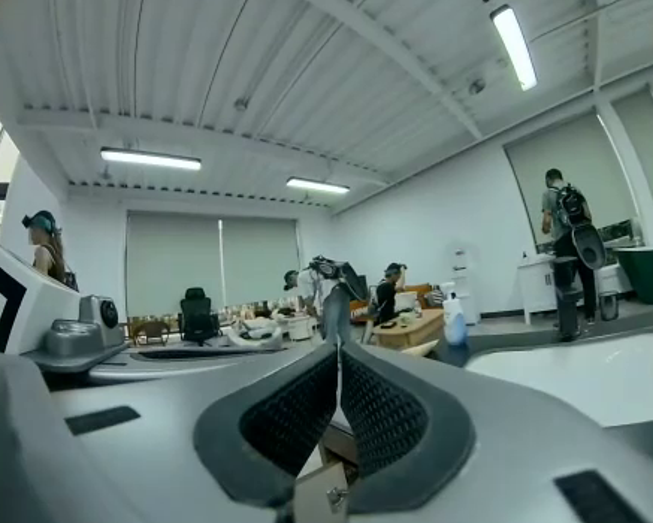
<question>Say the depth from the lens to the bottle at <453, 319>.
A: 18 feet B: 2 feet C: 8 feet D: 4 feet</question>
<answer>B</answer>
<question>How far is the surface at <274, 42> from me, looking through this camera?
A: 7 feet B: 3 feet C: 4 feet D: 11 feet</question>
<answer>C</answer>
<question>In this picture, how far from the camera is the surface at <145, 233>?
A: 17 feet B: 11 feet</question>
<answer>B</answer>
